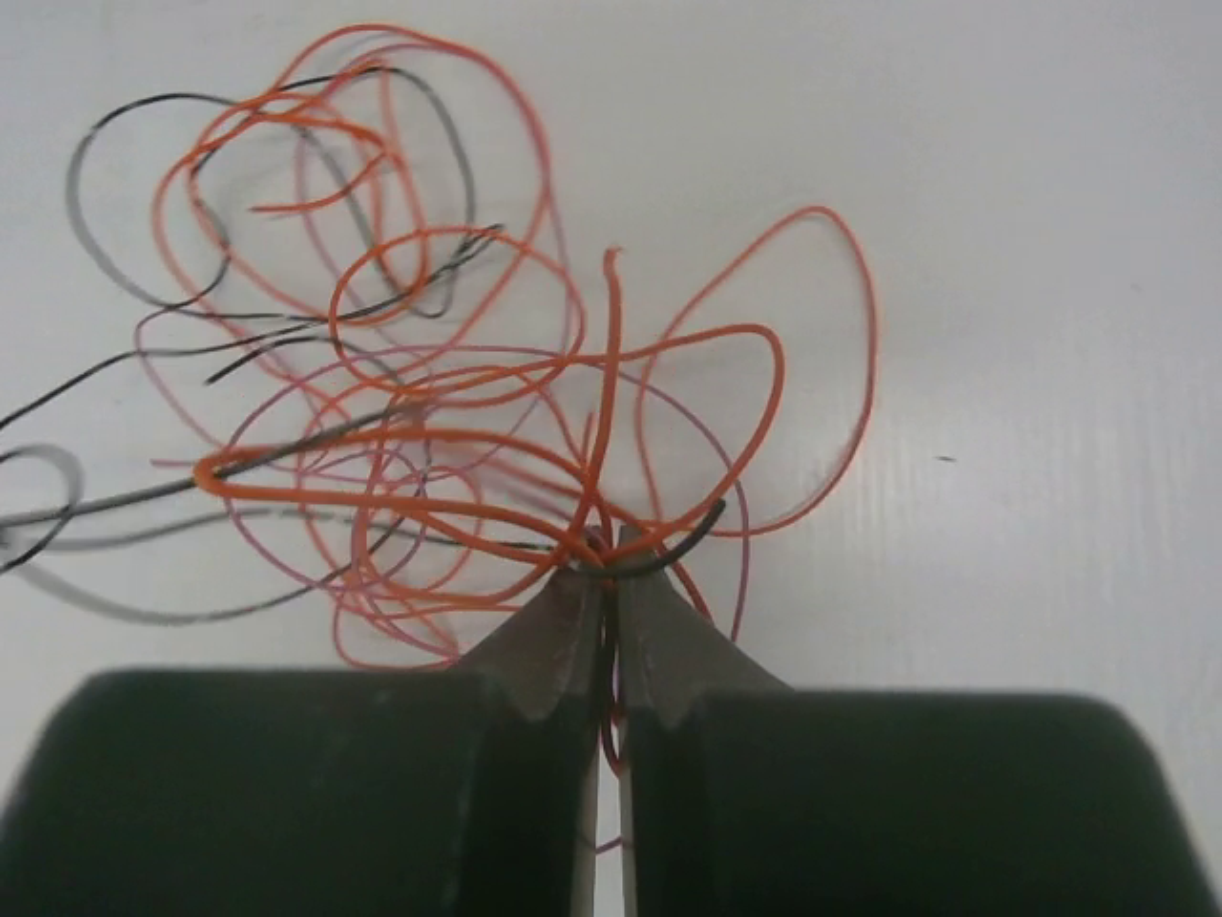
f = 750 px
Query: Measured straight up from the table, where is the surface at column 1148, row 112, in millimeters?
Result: 0 mm.
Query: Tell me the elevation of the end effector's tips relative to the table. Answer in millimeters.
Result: 100 mm.
